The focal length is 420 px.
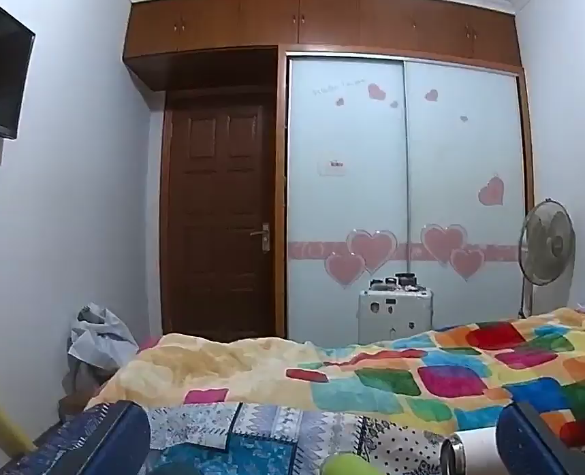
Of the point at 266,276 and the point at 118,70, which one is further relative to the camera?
the point at 266,276

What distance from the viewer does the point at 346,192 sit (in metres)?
2.344

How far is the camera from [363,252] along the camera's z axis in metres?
2.327

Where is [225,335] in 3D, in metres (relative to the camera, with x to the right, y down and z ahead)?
(-0.485, 0.696, 2.923)

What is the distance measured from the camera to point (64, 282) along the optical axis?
1.769 m

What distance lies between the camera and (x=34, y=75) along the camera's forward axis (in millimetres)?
1445

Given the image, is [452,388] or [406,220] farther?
[406,220]

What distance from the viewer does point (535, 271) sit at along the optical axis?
177.5 cm

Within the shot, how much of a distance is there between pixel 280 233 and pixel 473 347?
54.47 inches

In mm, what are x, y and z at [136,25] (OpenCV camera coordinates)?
(-1032, -1407, 2363)

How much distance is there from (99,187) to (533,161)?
2.572 metres

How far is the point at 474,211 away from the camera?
229.5 centimetres

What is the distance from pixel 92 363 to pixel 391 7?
2600 mm

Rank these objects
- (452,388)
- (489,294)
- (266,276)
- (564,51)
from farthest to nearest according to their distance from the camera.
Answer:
(266,276) > (489,294) > (564,51) > (452,388)

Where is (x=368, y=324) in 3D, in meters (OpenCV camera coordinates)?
(0.358, 0.413, 1.938)

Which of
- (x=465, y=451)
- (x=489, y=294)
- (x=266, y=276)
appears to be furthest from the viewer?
(x=266, y=276)

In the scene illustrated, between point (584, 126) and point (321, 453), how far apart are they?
2018 millimetres

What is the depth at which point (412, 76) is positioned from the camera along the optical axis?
233.6 cm

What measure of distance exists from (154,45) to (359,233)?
1741mm

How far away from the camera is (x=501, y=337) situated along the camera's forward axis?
3.814 ft

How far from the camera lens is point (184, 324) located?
2949 millimetres

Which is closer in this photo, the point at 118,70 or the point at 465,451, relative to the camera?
the point at 465,451

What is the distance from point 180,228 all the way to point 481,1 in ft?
8.696
